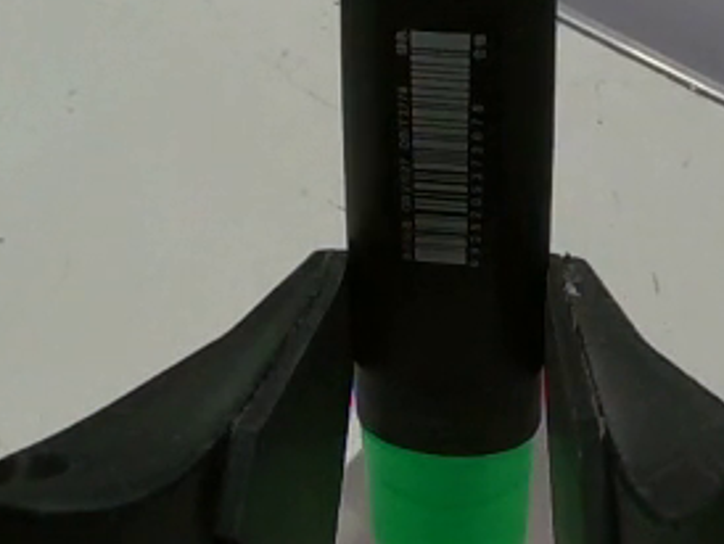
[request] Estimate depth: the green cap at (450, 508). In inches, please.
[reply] 6.0 in.
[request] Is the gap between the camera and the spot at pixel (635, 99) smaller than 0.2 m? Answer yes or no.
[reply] No.
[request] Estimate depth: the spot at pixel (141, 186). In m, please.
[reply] 0.429 m.
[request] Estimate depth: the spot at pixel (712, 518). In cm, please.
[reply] 4.8 cm.
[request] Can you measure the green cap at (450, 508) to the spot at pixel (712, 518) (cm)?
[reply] 10.5 cm.
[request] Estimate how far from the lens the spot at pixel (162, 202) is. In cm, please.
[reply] 42.5 cm.
